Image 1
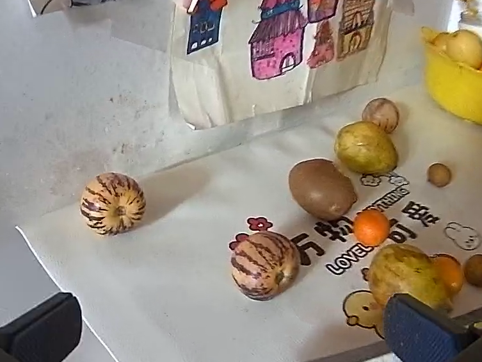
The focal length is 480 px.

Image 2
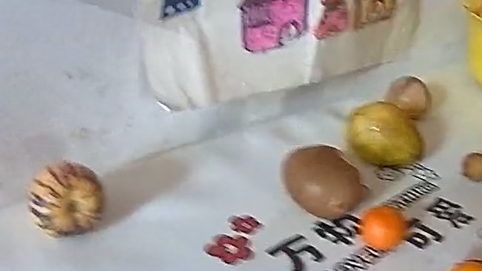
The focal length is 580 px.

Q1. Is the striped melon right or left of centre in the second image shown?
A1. left

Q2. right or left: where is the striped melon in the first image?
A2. left

